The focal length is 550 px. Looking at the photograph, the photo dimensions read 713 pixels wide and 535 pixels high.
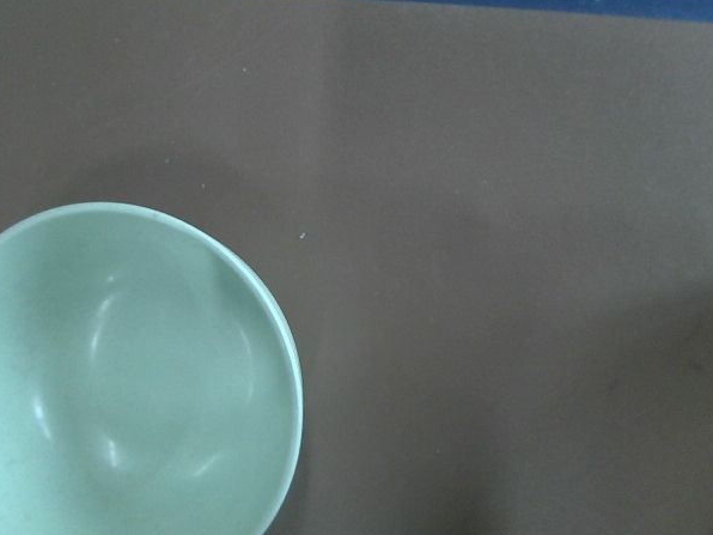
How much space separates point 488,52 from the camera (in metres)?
0.217

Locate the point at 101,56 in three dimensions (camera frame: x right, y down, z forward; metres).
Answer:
(-0.110, -0.091, 0.237)

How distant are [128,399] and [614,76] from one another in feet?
0.780

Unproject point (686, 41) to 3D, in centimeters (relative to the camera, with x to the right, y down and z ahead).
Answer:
(12.5, -8.6, 20.8)

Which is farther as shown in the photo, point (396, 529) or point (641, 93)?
point (396, 529)

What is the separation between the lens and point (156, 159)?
23.7cm

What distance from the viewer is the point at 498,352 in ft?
0.735

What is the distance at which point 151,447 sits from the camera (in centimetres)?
23.8

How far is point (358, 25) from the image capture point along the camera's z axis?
0.729ft

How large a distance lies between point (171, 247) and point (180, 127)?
0.056 m

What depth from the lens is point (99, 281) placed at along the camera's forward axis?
0.228 m

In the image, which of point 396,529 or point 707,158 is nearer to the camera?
point 707,158

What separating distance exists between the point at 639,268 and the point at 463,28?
0.117 m

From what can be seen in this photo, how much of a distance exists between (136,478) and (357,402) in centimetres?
9.9

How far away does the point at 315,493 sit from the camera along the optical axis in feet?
0.778

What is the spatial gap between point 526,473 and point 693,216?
0.120m

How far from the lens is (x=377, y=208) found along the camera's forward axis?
226mm

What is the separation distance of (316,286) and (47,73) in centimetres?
15.1

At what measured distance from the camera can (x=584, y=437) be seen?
0.728 feet

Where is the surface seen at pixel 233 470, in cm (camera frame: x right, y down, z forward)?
(-5.0, 8.3, 22.7)
